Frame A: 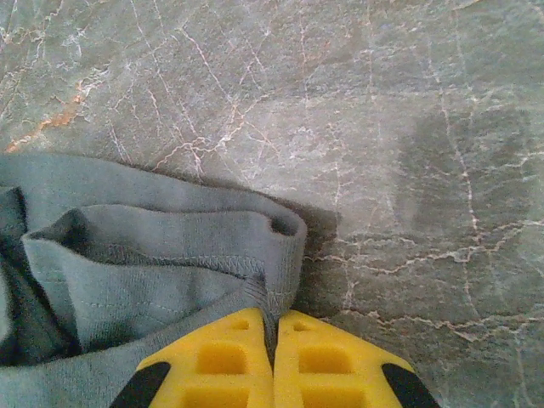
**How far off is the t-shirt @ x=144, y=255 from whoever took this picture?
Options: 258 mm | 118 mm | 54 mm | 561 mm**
118 mm

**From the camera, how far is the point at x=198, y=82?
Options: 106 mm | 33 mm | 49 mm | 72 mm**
106 mm

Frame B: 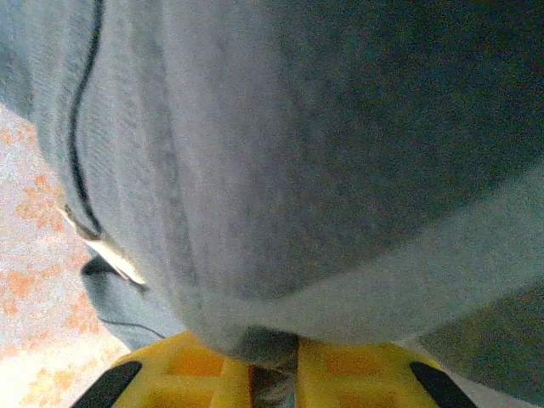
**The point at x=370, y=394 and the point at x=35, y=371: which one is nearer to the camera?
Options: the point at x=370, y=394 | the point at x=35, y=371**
the point at x=370, y=394

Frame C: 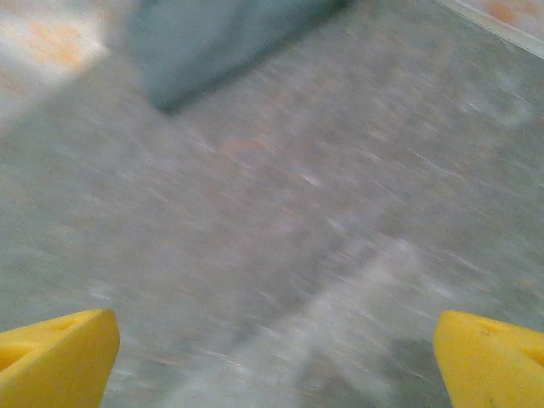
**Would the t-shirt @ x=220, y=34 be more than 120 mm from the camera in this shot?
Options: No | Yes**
Yes

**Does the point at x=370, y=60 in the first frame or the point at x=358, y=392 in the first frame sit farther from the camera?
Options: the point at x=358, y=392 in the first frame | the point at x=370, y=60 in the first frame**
the point at x=370, y=60 in the first frame

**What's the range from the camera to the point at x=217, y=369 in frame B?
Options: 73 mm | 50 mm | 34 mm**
73 mm

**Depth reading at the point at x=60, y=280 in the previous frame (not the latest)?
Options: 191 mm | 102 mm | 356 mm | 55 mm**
356 mm

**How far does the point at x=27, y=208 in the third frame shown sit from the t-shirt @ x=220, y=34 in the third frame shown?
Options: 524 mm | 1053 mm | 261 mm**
261 mm

